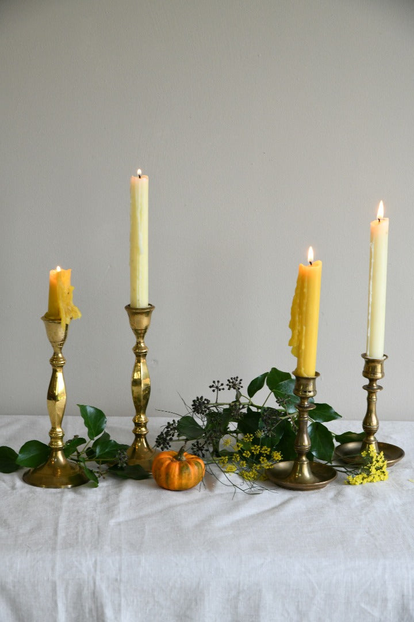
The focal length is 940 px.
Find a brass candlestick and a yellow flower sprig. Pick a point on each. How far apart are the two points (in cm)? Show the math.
Brass candlestick: at (56, 412), depth ≈ 121.2 cm
Yellow flower sprig: at (248, 458), depth ≈ 123.9 cm
Offset across the image ≈ 25.7 cm
Depth offset = 123.9 - 121.2 = 2.7 cm
Straight-line distance = sqrt(offset across the image^2 + depth offset^2) = sqrt(25.7^2 + 2.7^2) = 25.8 cm
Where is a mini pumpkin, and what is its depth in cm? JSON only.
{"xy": [177, 469], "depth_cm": 118.4}
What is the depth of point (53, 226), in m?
1.48
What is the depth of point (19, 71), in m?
1.44
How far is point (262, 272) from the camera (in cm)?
150.0
